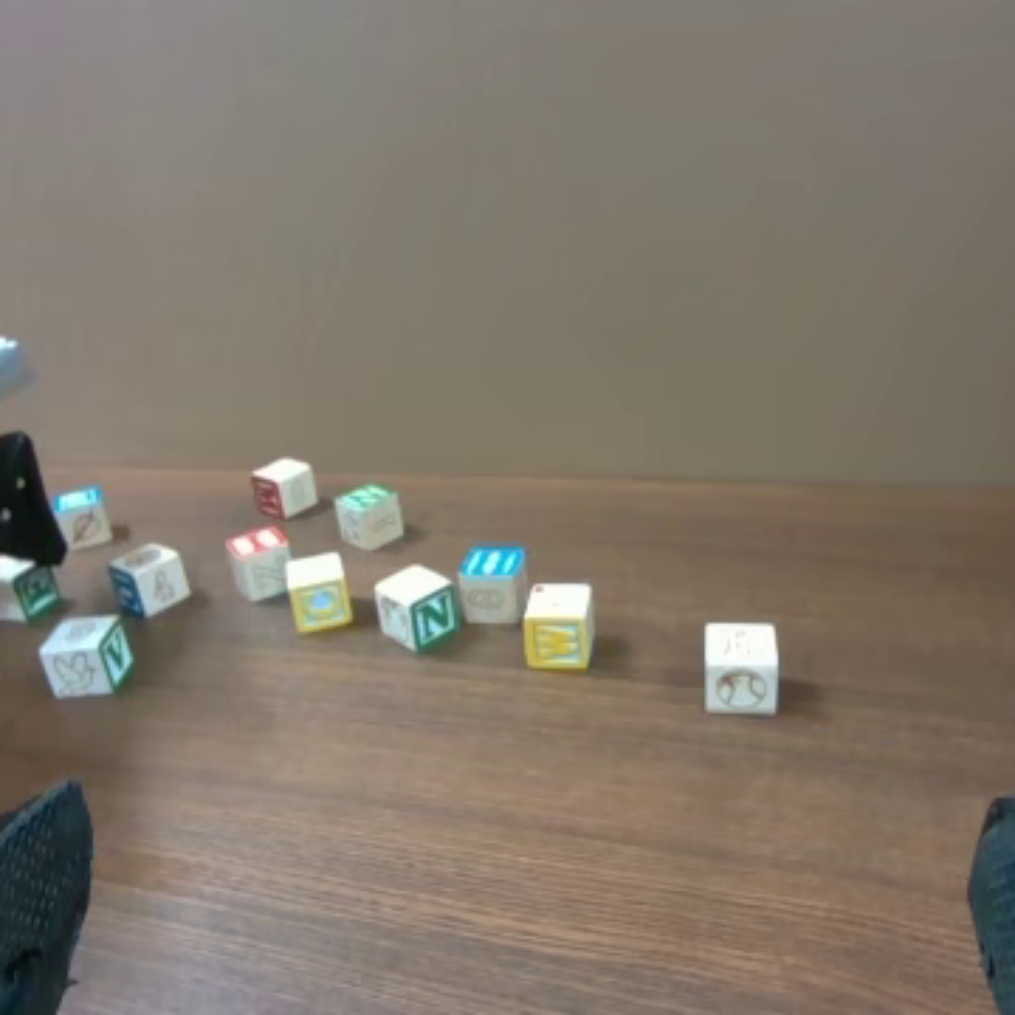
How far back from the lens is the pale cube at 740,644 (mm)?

Roughly 398 mm.

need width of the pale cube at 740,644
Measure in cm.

My estimate is 3.0 cm.

